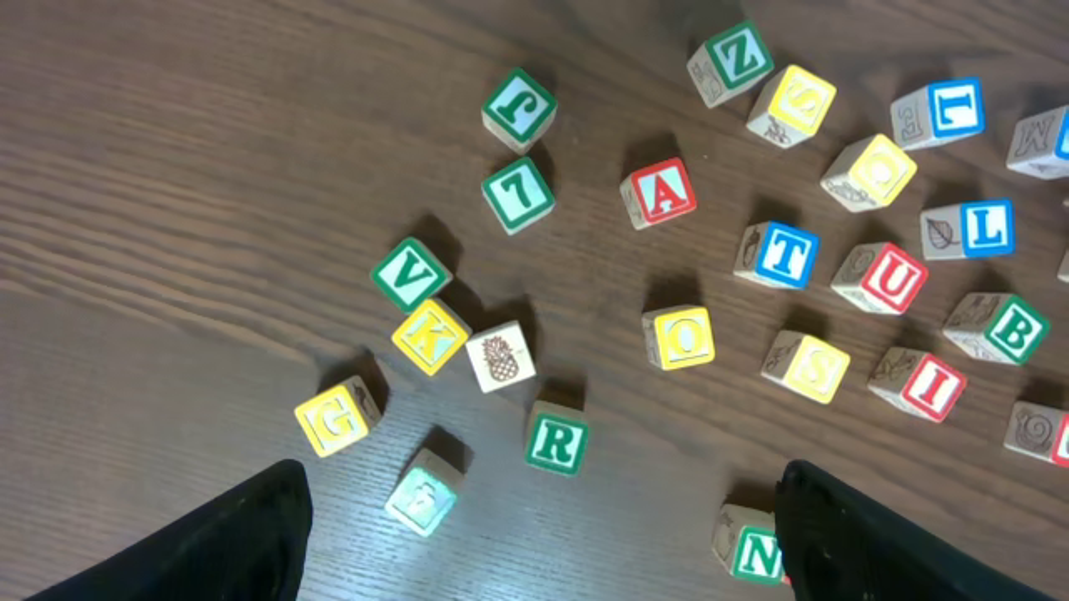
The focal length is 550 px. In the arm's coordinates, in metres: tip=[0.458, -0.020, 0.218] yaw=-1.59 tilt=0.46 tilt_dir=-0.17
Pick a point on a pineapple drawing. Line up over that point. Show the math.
Pineapple drawing: at (498, 358)
Where the gripper would land: (508, 364)
Offset right in the picture ~ -0.005 m
Offset up in the picture ~ 0.003 m
Picture right, in the arm's axes = (cos(yaw), sin(yaw)) = (cos(-1.59), sin(-1.59)) = (-0.019, -1.000)
Picture up, in the arm's axes = (-sin(yaw), cos(yaw)) = (1.000, -0.019)
Move = offset right * picture right + offset up * picture up = -0.005 * (-0.019, -1.000) + 0.003 * (1.000, -0.019) = (0.003, 0.005) m
New position = tip + move = (0.458, -0.020) + (0.003, 0.005) = (0.461, -0.015) m
Length of the move = sqrt(0.003**2 + 0.005**2) = 0.006 m
Lined up to begin with (within 0.02 m)? 0.006 < 0.02, so yes
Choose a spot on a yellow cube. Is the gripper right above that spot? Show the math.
Yellow cube: at (431, 334)
Where the gripper would land: (508, 364)
Offset right in the picture ~ -0.040 m
Offset up in the picture ~ 0.015 m
Picture right, in the arm's axes = (cos(yaw), sin(yaw)) = (cos(-1.59), sin(-1.59)) = (-0.019, -1.000)
Picture up, in the arm's axes = (-sin(yaw), cos(yaw)) = (1.000, -0.019)
Move = offset right * picture right + offset up * picture up = -0.040 * (-0.019, -1.000) + 0.015 * (1.000, -0.019) = (0.016, 0.040) m
New position = tip + move = (0.458, -0.020) + (0.016, 0.040) = (0.474, 0.020) m
Length of the move = sqrt(0.016**2 + 0.040**2) = 0.043 m
Lined up (within 0.02 m)? 0.043 >= 0.02, so no
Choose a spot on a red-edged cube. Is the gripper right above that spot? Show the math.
Red-edged cube: at (655, 189)
Where the gripper would land: (508, 364)
Offset right in the picture ~ 0.077 m
Offset up in the picture ~ 0.094 m
Picture right, in the arm's axes = (cos(yaw), sin(yaw)) = (cos(-1.59), sin(-1.59)) = (-0.019, -1.000)
Picture up, in the arm's axes = (-sin(yaw), cos(yaw)) = (1.000, -0.019)
Move = offset right * picture right + offset up * picture up = 0.077 * (-0.019, -1.000) + 0.094 * (1.000, -0.019) = (0.093, -0.079) m
New position = tip + move = (0.458, -0.020) + (0.093, -0.079) = (0.551, -0.099) m
Length of the move = sqrt(0.093**2 + (-0.079)**2) = 0.122 m
Lined up (within 0.02 m)? 0.122 >= 0.02, so no
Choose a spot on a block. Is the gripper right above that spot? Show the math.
Block: at (795, 97)
Where the gripper would land: (508, 364)
Offset right in the picture ~ 0.154 m
Offset up in the picture ~ 0.146 m
Picture right, in the arm's axes = (cos(yaw), sin(yaw)) = (cos(-1.59), sin(-1.59)) = (-0.019, -1.000)
Picture up, in the arm's axes = (-sin(yaw), cos(yaw)) = (1.000, -0.019)
Move = offset right * picture right + offset up * picture up = 0.154 * (-0.019, -1.000) + 0.146 * (1.000, -0.019) = (0.143, -0.157) m
New position = tip + move = (0.458, -0.020) + (0.143, -0.157) = (0.601, -0.177) m
Length of the move = sqrt(0.143**2 + (-0.157)**2) = 0.212 m
Lined up (within 0.02 m)? 0.212 >= 0.02, so no
